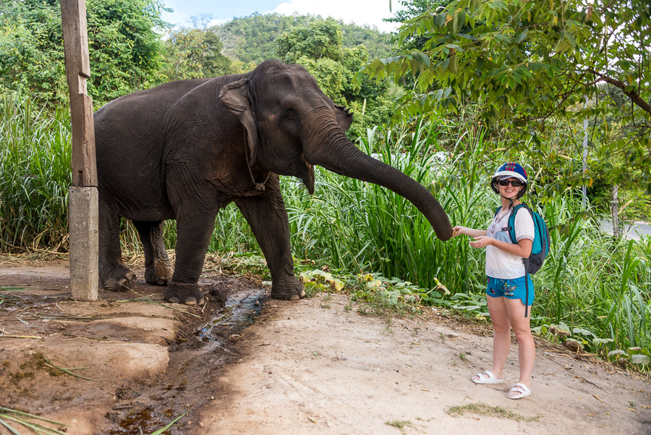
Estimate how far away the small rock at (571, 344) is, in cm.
412.9
